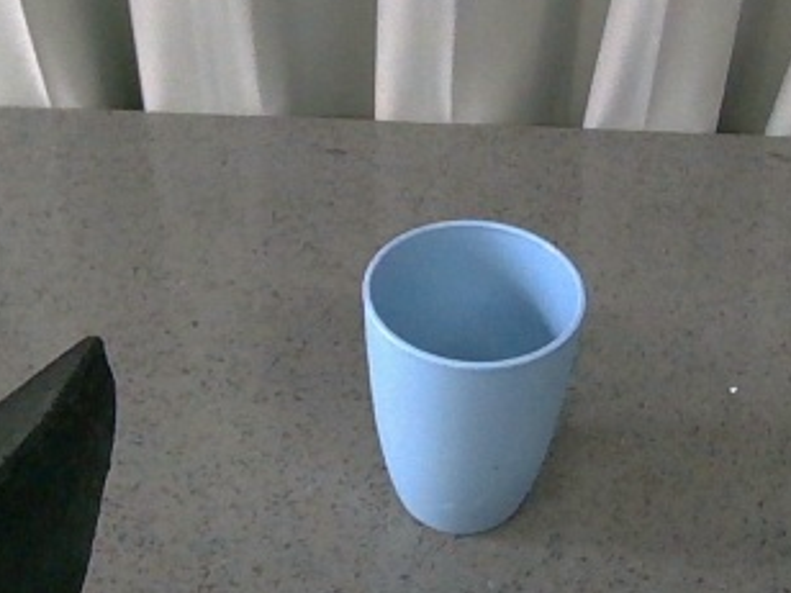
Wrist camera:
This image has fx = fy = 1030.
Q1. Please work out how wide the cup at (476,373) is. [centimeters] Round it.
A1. About 7 cm, judging by the image.

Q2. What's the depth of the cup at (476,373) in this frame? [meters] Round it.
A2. 0.33 m.

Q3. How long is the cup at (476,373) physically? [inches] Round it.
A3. I'd say 5 in.

